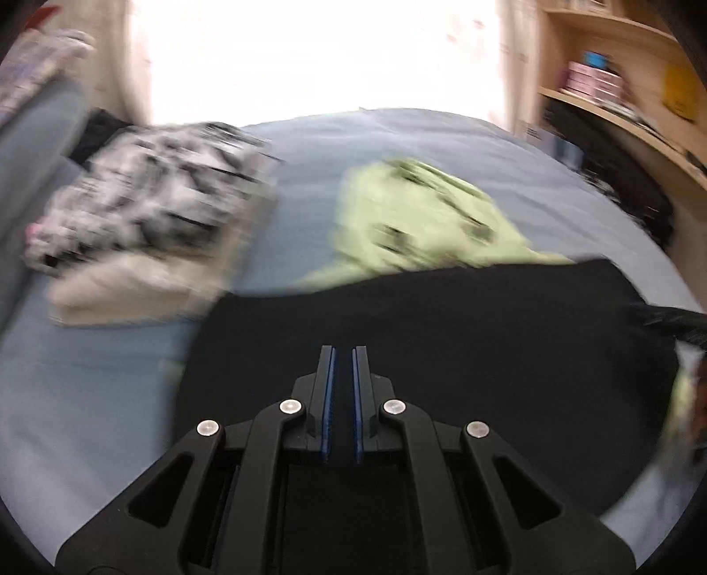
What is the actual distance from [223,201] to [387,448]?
0.785 ft

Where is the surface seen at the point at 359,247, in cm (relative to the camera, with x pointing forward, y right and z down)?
(29.8, 1.4, -3.6)

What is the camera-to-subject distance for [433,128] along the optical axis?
0.736m

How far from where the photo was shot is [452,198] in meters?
0.383

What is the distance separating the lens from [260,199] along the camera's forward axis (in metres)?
0.368

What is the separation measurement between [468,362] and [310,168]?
1.485 ft

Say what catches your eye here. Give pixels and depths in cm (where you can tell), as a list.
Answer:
- black garment (442,319): 19.3 cm
- blue bed (89,398)
- light green garment (420,221): 34.2 cm

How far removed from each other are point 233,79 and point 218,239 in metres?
1.216

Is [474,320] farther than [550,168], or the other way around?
[550,168]

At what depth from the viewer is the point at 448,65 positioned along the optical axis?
3.175 ft

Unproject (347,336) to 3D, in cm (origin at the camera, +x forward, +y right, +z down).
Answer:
(18.4, 0.1, 3.7)

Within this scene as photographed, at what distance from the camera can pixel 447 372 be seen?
0.161 m

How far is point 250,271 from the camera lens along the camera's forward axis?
29.9 cm

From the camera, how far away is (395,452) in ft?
0.203

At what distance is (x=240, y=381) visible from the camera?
157mm

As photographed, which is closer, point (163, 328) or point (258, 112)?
point (163, 328)

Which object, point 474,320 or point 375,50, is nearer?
point 474,320

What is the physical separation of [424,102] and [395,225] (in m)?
1.182
